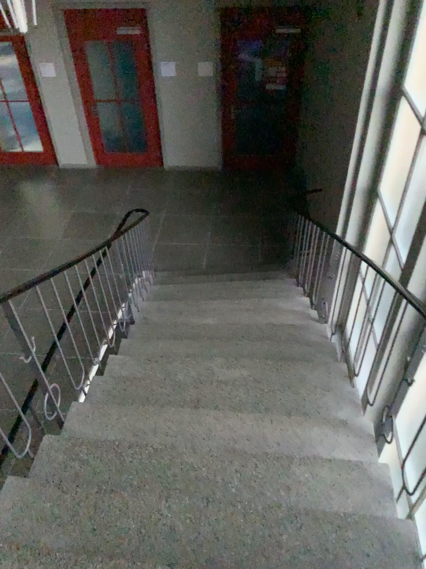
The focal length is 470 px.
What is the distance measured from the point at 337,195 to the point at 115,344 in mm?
2817

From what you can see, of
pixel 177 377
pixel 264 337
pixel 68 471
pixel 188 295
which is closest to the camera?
pixel 68 471

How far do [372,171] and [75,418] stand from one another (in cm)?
297

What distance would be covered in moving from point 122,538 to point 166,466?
0.42m

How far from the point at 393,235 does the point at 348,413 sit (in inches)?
57.2

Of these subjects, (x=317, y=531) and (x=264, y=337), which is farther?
(x=264, y=337)

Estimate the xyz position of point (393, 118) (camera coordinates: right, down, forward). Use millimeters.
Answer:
(1390, -1234, 3617)

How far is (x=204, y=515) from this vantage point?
182cm

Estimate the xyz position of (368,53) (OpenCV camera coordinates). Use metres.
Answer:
(1.16, -1.67, 3.50)

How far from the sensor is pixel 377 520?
5.99 ft

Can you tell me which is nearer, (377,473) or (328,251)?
(377,473)

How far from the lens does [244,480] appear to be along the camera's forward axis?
2.06 metres

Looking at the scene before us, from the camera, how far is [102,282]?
10.6 feet

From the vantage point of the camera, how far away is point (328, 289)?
3881mm

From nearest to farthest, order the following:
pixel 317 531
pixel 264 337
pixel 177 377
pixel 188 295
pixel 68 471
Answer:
pixel 317 531, pixel 68 471, pixel 177 377, pixel 264 337, pixel 188 295

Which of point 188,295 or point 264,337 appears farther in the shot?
point 188,295

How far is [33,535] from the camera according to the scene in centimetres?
171

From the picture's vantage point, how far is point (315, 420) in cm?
255

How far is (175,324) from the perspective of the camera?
3.95m

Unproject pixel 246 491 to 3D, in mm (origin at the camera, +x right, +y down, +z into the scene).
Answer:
(145, 897, 1985)

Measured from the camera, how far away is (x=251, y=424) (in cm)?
249

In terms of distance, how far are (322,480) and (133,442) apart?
0.90 meters

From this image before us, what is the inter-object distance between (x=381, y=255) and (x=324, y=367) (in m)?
1.00
